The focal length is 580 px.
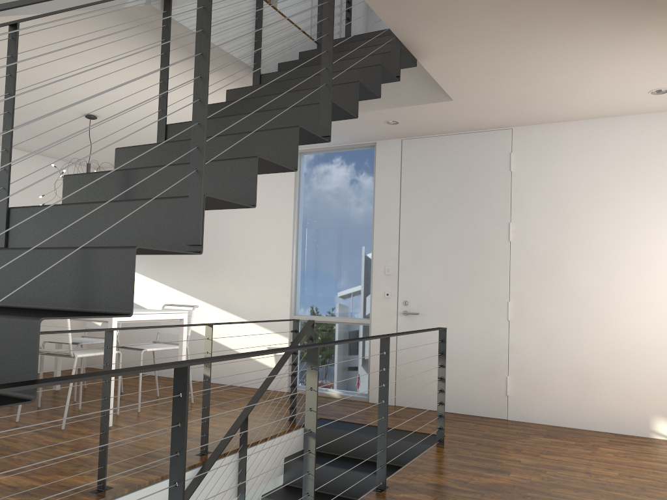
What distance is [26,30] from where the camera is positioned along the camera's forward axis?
9.74 feet

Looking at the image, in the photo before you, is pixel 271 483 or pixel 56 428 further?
pixel 271 483

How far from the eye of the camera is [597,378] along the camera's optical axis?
4018 mm

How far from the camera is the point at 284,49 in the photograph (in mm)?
3679

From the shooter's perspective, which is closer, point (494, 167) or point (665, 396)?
point (665, 396)

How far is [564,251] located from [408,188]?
131 centimetres

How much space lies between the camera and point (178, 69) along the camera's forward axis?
3.43 metres

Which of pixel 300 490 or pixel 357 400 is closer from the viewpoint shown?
pixel 300 490

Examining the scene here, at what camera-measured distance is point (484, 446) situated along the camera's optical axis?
3.48 m

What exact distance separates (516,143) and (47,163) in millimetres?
4585

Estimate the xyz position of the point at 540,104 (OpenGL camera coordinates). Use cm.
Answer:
(138, 107, -385)

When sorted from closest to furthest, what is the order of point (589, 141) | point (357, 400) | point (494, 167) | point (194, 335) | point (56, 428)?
point (56, 428) → point (589, 141) → point (494, 167) → point (357, 400) → point (194, 335)

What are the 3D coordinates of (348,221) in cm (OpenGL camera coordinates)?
(13, 38, -505)

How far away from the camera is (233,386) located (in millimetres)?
5382

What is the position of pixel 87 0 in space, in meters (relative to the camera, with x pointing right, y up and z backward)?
(-1.16, 1.25, -2.73)

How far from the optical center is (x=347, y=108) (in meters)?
2.54

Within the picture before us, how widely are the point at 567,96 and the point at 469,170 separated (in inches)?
38.8

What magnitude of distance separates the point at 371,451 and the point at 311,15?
3.04 metres

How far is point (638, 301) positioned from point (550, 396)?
898 mm

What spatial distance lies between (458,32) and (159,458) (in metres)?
2.66

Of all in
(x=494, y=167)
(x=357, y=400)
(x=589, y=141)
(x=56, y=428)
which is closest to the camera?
(x=56, y=428)

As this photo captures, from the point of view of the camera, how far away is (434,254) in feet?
15.1

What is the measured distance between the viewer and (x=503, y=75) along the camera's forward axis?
11.0ft
